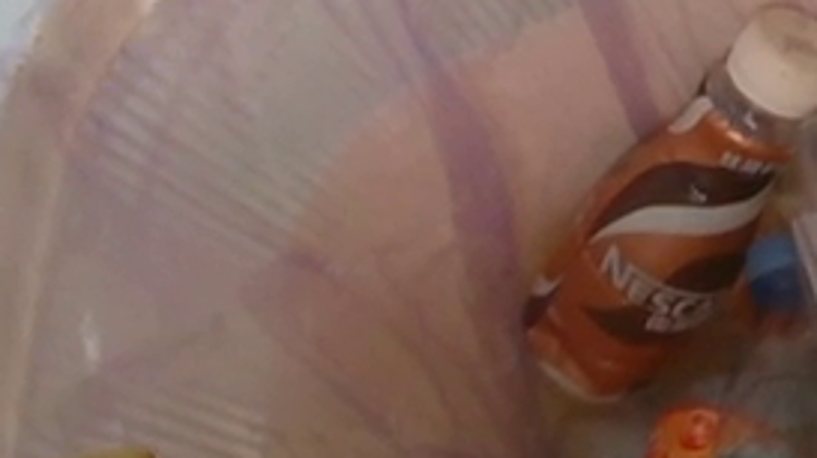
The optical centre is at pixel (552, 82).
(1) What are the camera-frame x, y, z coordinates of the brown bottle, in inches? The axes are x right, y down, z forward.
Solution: (1.1, 2.4, 15.1)
